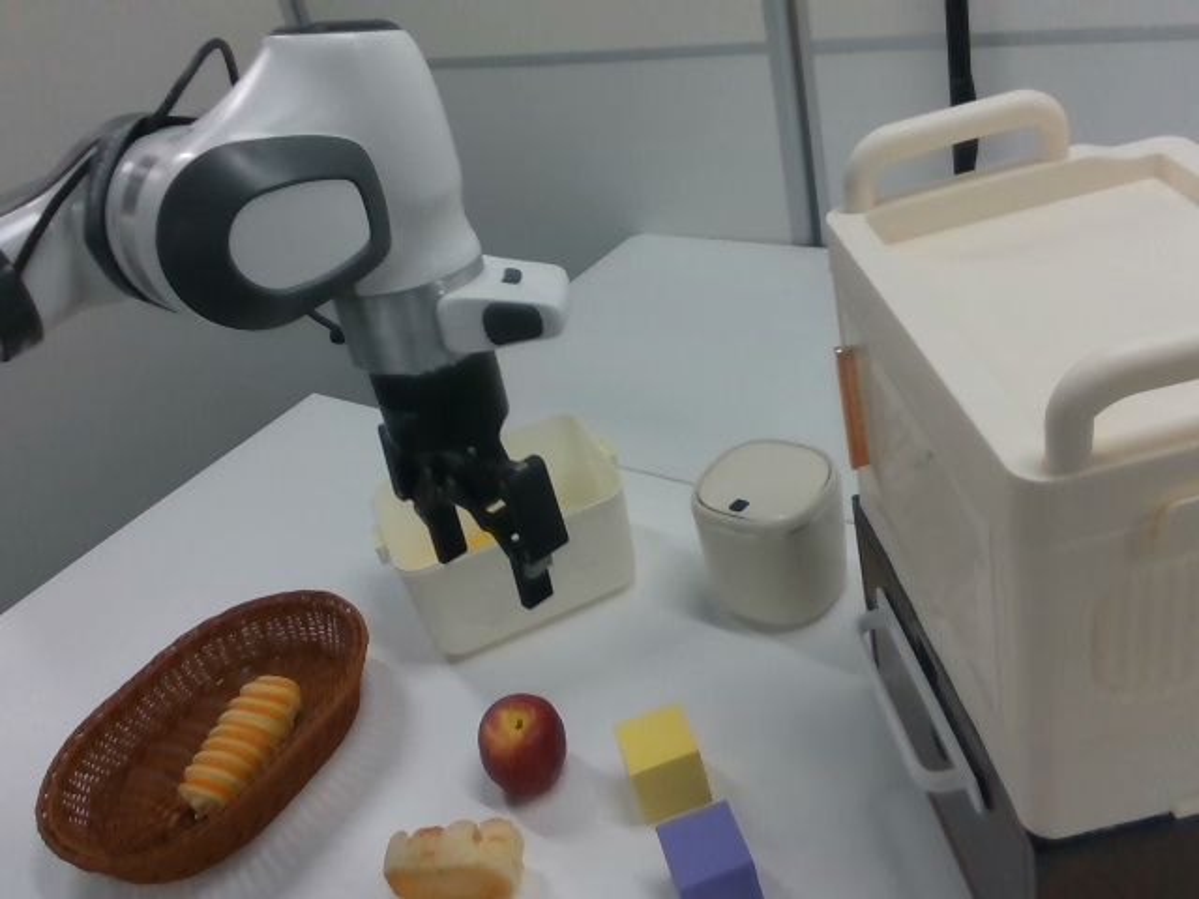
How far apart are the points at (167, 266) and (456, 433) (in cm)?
18.8
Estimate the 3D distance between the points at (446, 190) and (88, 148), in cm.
19.2
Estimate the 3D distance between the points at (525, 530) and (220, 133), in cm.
26.6
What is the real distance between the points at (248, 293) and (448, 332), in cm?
11.8
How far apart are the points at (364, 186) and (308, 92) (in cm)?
5.1
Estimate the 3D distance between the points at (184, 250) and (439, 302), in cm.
13.8
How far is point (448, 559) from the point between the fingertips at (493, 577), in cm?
4.4
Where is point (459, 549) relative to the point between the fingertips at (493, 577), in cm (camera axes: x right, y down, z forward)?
-2.6, -1.5, 3.2
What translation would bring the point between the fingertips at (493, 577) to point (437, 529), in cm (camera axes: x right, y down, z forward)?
-3.9, -3.1, 1.5
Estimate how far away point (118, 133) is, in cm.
59.8
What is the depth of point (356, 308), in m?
0.611
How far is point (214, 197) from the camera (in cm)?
51.4
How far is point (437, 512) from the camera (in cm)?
75.3
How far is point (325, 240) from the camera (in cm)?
54.3
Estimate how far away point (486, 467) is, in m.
0.663
